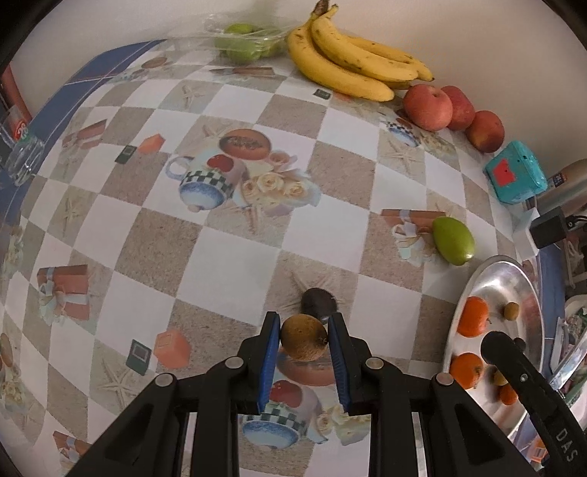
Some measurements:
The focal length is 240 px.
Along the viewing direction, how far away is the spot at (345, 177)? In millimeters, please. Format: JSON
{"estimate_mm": 215}
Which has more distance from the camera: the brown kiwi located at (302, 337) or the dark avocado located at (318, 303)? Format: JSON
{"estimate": "dark avocado"}
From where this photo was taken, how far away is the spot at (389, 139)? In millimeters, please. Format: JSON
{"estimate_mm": 245}
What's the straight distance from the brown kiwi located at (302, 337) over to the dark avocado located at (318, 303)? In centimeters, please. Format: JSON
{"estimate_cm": 4.3}
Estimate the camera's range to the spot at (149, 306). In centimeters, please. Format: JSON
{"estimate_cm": 15.0}
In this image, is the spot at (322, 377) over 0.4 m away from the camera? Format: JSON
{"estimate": false}
